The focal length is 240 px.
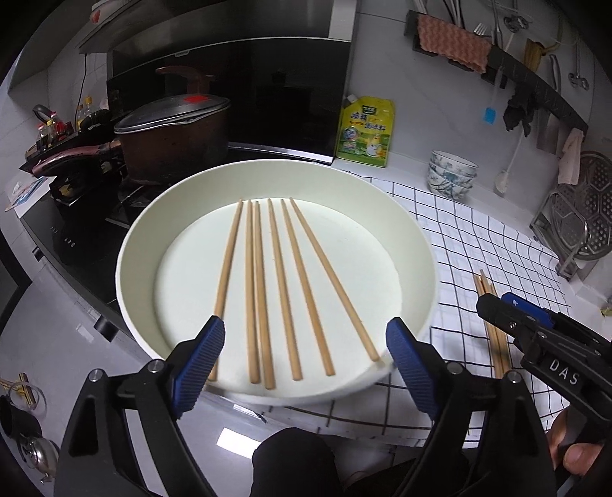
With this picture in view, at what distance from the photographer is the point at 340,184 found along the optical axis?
29.6cm

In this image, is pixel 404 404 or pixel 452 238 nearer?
pixel 404 404

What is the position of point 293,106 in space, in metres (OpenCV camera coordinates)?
(-0.028, -0.341, 0.454)

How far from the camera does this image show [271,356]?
0.168 m

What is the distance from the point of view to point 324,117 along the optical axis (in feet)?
1.496

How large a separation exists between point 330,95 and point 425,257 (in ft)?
1.355

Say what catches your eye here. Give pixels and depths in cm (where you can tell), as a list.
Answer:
- metal rack (578, 229)
- lidded brown pot (171, 138): 23.5 cm
- round white tray (134, 244): 17.4 cm

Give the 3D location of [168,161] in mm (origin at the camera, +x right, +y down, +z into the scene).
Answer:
(-183, -126, 256)

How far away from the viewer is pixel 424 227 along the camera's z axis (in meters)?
0.364

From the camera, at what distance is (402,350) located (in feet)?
0.302

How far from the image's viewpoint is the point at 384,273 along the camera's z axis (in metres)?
0.247

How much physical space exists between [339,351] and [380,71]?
0.581 metres

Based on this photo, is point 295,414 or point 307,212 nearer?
point 295,414

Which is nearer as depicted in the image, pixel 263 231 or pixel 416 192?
pixel 263 231

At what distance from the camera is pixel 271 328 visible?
18.7 centimetres

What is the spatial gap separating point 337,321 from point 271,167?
216mm

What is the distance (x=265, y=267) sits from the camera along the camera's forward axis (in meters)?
0.234

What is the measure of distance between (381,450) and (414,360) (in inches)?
35.82
